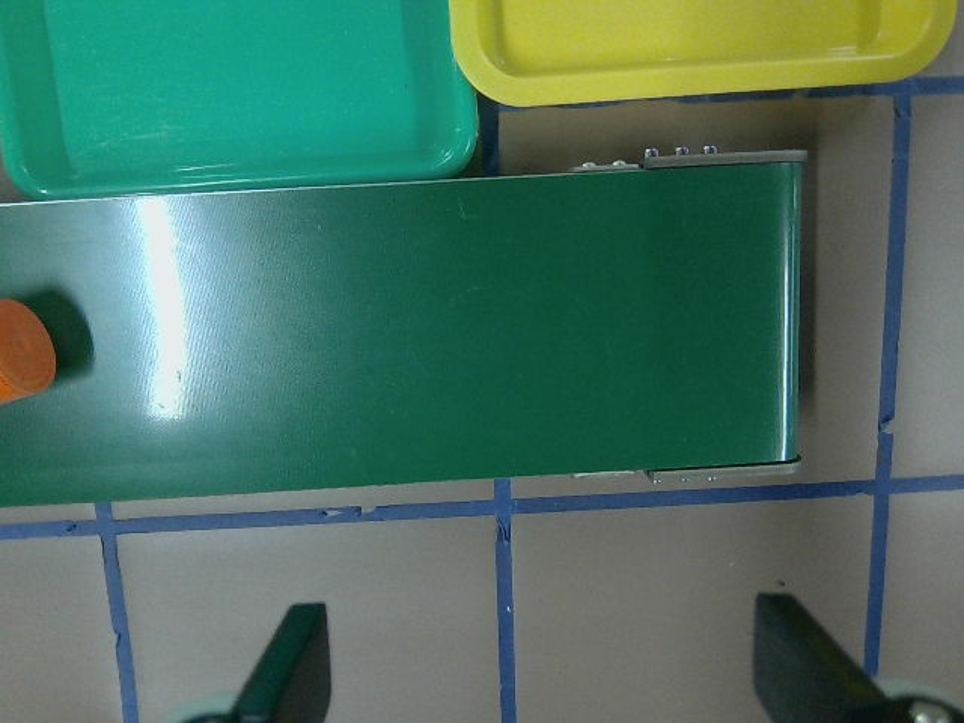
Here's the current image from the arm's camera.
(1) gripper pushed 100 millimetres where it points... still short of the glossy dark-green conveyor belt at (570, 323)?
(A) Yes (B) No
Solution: A
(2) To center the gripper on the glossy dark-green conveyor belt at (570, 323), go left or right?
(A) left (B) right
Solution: B
